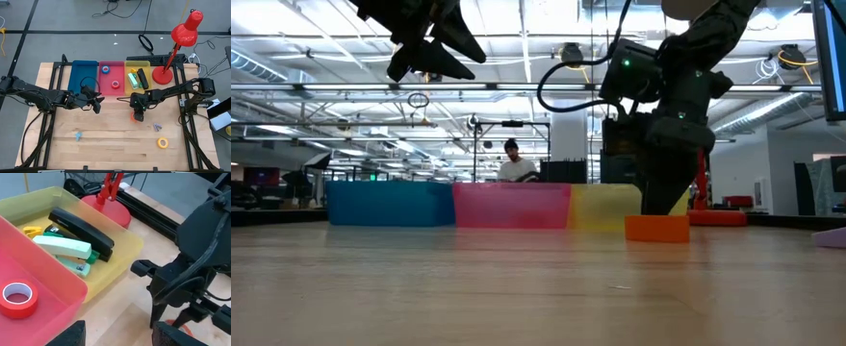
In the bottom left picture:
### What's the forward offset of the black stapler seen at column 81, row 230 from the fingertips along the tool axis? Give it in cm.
35.5 cm or so.

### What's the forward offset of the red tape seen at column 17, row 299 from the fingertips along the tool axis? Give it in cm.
22.3 cm or so.

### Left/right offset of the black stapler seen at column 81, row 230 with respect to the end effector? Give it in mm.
I'd say 45 mm to the left.

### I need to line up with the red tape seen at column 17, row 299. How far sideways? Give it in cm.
14.1 cm to the left, more or less.

